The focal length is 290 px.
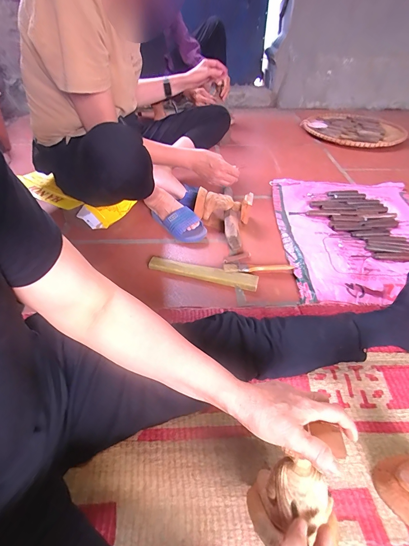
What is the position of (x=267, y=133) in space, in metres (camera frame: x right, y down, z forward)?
(0.330, -0.735, 1.551)

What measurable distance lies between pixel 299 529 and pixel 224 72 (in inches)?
44.54

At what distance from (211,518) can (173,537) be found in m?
0.055

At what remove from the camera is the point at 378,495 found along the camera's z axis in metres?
0.428

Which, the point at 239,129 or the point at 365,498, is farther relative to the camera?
the point at 239,129

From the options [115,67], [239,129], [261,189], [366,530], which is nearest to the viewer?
[366,530]

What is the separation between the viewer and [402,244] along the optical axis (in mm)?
831

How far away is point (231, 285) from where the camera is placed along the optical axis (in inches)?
28.83

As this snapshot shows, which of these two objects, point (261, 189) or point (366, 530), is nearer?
point (366, 530)

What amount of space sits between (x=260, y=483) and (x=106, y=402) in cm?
24.3

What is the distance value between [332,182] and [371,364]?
0.763m

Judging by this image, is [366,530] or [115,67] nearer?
[366,530]

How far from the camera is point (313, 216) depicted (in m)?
0.947

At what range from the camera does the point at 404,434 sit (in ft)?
1.596

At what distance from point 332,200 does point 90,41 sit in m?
0.819

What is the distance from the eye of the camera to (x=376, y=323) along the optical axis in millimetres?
558

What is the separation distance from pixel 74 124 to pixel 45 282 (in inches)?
23.34

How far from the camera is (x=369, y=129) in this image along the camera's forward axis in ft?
4.768

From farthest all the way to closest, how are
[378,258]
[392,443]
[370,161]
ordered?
[370,161] → [378,258] → [392,443]

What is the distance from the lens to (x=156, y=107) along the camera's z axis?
130.8cm

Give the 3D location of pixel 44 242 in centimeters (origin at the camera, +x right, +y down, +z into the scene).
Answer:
(-15.2, -2.9, 27.8)

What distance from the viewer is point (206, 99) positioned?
4.198 ft

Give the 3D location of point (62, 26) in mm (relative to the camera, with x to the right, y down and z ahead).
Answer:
(-263, -456, 544)
